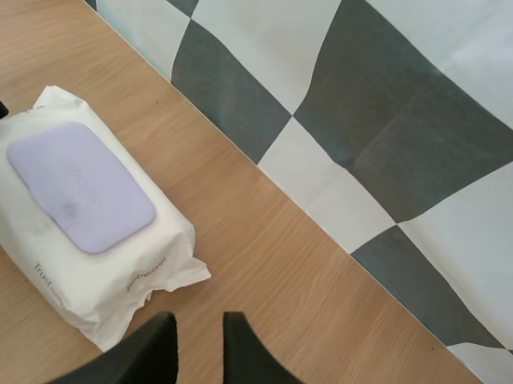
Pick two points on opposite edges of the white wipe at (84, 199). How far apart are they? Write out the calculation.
True size ≈ 12.1 cm
Edge pixels: (14, 261), (132, 158)
Apparent size = √((132 - 14)² + (261 - 158)²) = 157 px
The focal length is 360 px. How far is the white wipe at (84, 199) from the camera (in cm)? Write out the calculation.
Depth = focal length × true size / apparent size = 360 × 12.1 / 157 = 27.7 cm
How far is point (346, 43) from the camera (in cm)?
26.4
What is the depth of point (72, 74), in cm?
41.1
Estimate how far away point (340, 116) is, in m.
0.326
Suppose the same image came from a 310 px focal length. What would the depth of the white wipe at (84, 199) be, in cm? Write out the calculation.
Depth = focal length × true size / apparent size = 310 × 12.1 / 157 = 23.9 cm
